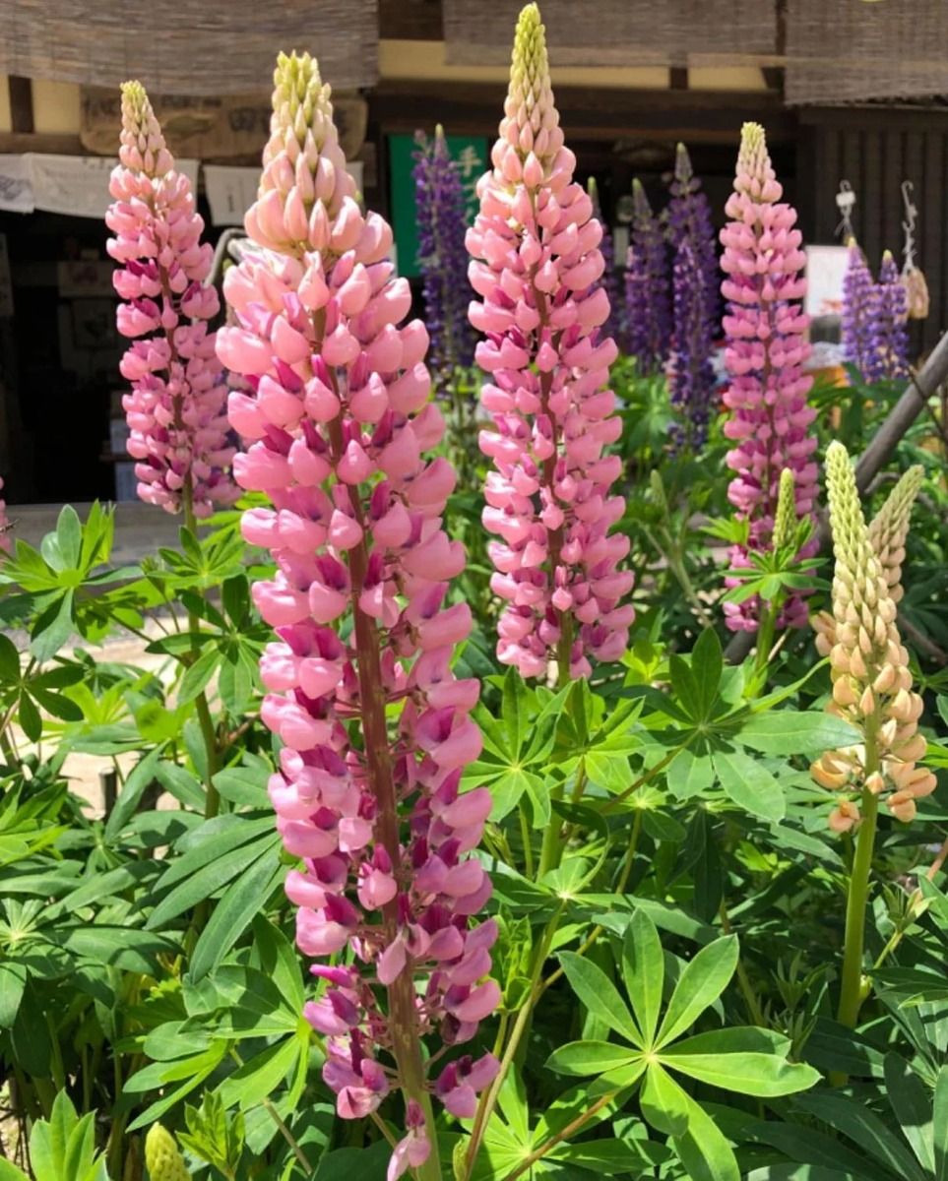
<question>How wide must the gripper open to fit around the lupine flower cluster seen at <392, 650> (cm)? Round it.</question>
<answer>That'd be about 8 cm.</answer>
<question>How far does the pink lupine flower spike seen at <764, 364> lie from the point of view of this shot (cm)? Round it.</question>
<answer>The camera is 117 cm from the pink lupine flower spike seen at <764, 364>.</answer>
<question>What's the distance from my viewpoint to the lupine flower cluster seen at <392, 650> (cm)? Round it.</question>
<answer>Estimated at 81 cm.</answer>
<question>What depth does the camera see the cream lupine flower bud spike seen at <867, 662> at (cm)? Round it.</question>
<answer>About 87 cm from the camera.</answer>
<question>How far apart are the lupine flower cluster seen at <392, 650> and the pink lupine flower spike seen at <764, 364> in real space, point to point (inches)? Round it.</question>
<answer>My estimate is 18 in.</answer>
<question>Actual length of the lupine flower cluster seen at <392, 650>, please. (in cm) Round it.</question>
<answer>It comes to about 46 cm.</answer>
